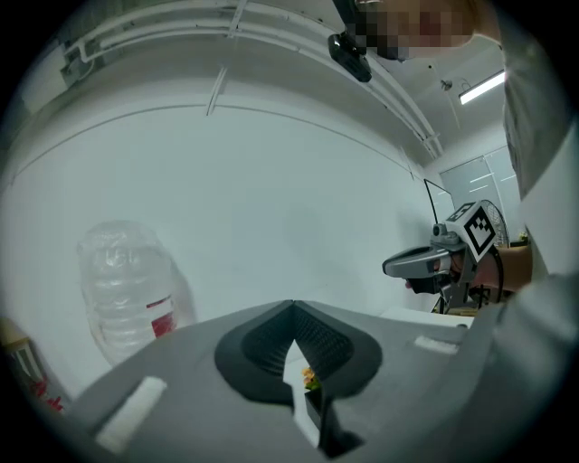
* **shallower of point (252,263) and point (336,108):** point (252,263)
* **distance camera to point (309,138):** 781 mm
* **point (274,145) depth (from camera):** 668 mm
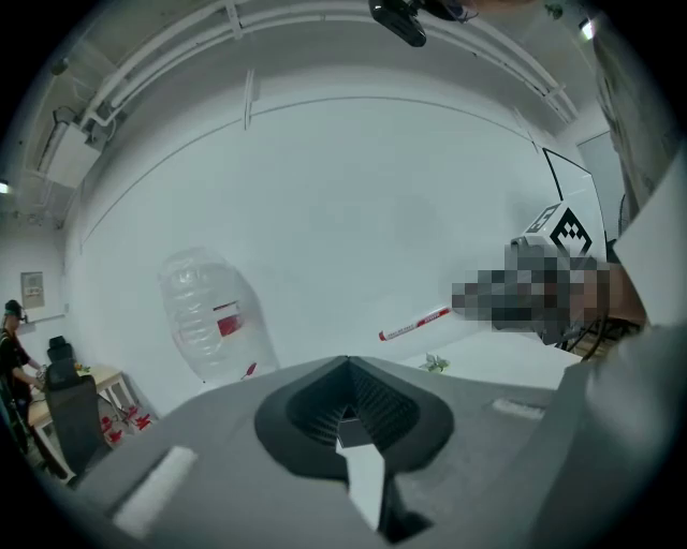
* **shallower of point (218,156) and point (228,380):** point (228,380)
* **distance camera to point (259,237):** 630 mm
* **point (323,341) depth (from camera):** 659 mm
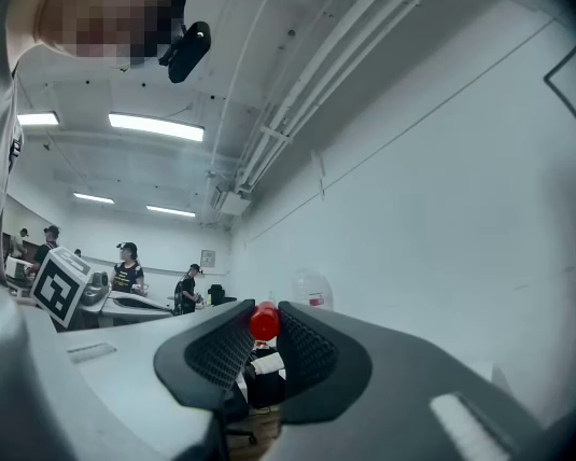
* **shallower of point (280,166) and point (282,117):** point (282,117)
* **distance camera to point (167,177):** 2934 mm
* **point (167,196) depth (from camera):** 3572 mm
